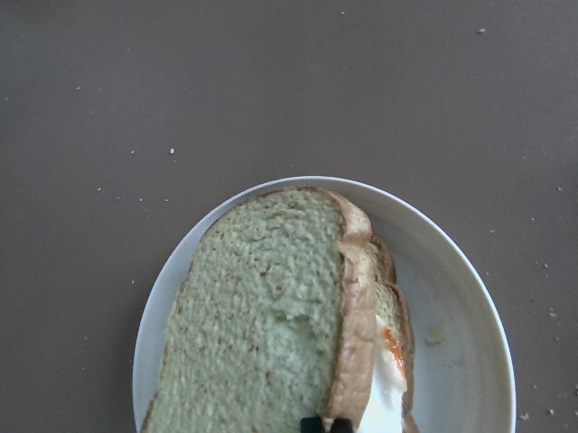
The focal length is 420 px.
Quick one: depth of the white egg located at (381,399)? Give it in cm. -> 18.3 cm.
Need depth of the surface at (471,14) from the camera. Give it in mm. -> 244 mm.
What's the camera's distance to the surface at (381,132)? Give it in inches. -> 9.8 in.
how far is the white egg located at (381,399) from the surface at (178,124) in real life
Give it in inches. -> 9.5 in.
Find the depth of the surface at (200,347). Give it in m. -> 0.172 m.
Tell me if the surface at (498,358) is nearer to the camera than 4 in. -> No.
